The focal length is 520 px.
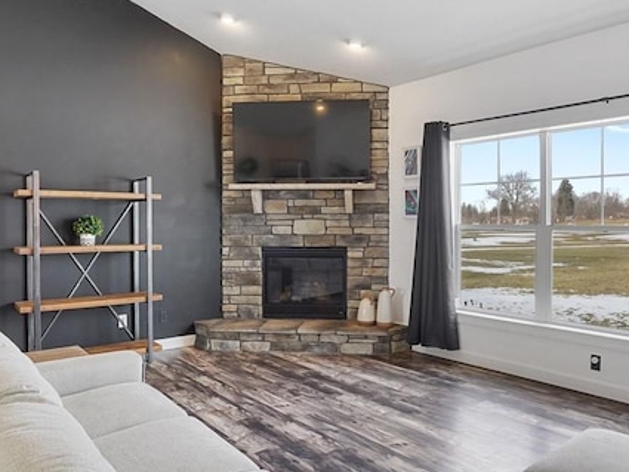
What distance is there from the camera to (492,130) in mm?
4265

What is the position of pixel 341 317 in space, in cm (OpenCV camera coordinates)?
(28, 83, 536)

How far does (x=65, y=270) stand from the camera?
4.62 m

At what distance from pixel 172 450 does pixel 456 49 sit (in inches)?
143

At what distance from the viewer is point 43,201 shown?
14.8 feet

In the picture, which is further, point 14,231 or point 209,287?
point 209,287

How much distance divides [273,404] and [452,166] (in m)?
2.60

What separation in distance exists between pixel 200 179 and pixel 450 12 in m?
2.91

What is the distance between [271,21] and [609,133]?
2.81 m

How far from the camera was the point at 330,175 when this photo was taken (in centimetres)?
509

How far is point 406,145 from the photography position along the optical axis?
16.4ft

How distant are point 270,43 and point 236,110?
2.46 feet

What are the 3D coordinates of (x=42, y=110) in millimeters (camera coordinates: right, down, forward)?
(-2283, -1060, 4479)

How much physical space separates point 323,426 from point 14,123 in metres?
3.45

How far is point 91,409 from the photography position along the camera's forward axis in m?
2.19

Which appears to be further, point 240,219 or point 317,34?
point 240,219

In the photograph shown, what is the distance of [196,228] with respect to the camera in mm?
5352

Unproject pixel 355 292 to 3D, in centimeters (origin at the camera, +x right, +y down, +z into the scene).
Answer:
(42, 57, 530)

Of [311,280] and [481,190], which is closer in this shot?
[481,190]

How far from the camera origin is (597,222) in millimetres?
3799

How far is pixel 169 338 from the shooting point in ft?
17.1
